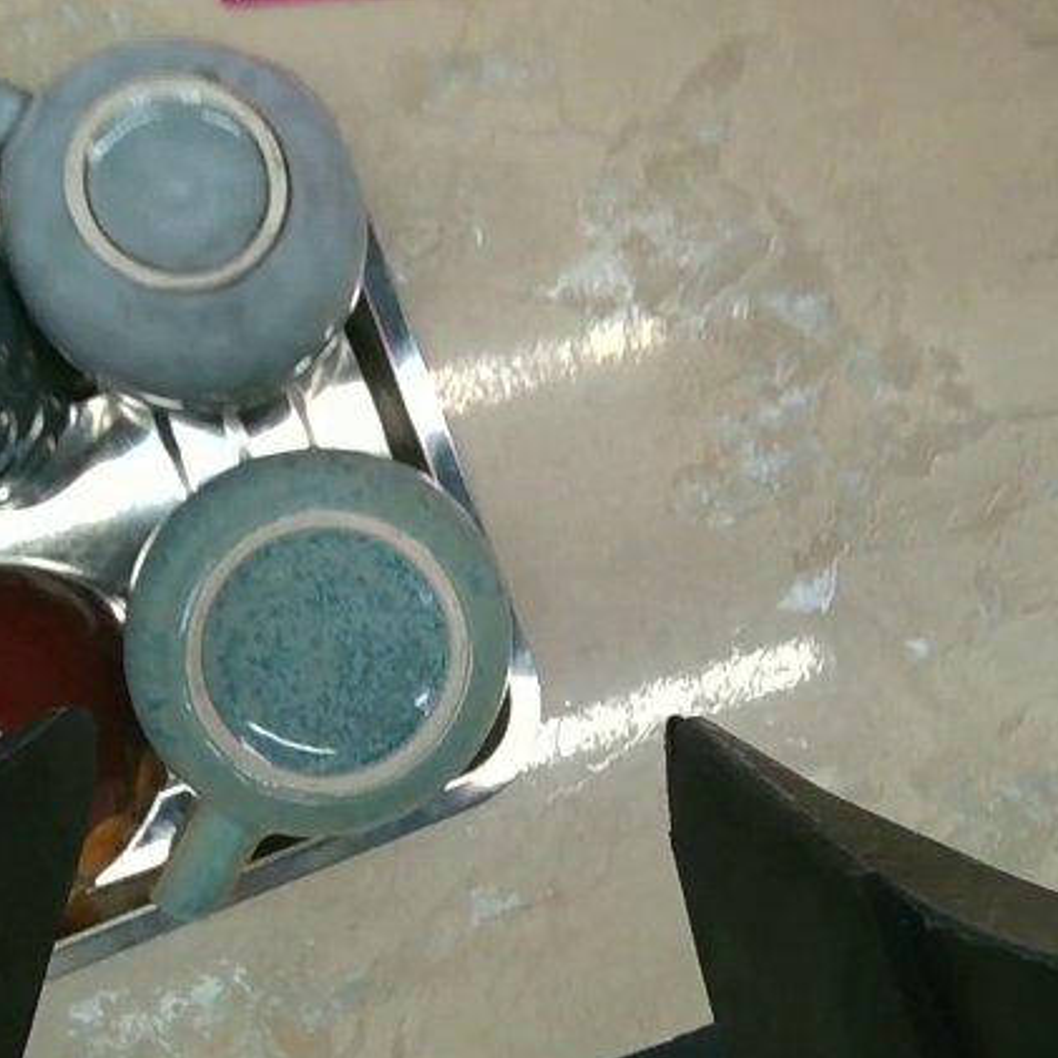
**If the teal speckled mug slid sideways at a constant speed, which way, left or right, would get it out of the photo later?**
Right.

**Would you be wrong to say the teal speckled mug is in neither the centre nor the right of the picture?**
No.

